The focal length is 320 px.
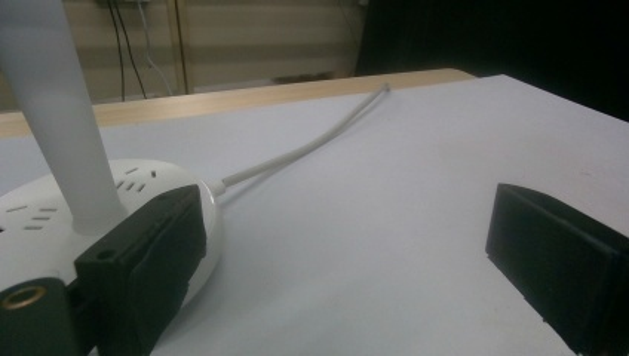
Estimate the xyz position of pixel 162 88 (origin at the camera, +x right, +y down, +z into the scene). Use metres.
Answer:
(-0.628, -0.371, 1.320)

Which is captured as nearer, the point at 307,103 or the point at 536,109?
the point at 307,103

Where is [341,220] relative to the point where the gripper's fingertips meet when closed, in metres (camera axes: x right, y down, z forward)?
(0.009, 0.022, 0.113)

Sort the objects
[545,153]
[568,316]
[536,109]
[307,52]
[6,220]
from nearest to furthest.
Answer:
[568,316], [6,220], [545,153], [536,109], [307,52]

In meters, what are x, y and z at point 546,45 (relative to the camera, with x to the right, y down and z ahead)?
(0.563, -0.324, 0.776)

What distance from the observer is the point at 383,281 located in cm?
18.9

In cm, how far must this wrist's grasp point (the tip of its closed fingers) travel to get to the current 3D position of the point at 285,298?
8.6

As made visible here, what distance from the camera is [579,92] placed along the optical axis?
2.393 ft

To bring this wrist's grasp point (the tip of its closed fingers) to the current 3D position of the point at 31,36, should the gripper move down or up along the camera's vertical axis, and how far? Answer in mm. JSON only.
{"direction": "up", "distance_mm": 54}

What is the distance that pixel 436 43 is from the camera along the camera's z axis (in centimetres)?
114.5

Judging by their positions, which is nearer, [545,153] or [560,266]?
[560,266]

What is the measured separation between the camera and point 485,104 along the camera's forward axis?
0.442m

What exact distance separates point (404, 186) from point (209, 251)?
0.168 m

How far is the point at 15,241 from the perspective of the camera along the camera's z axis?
5.77 inches

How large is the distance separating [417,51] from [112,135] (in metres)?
1.227

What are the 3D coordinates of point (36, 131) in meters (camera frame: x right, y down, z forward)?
(-0.108, -0.018, 0.124)

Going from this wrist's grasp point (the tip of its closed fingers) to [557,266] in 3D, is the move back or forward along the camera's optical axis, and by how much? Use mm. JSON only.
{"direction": "back", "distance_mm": 49}

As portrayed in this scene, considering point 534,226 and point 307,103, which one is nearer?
point 534,226

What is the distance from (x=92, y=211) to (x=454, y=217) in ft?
0.757

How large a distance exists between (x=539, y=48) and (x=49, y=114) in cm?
99.2

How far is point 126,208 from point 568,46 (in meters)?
0.939

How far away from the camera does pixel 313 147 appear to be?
294 millimetres

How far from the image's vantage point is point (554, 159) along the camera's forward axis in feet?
1.108

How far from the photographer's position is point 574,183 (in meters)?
0.305

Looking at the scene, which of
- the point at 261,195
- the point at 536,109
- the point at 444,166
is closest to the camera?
the point at 261,195

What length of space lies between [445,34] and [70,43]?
1196 mm

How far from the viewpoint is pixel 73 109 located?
0.408 ft
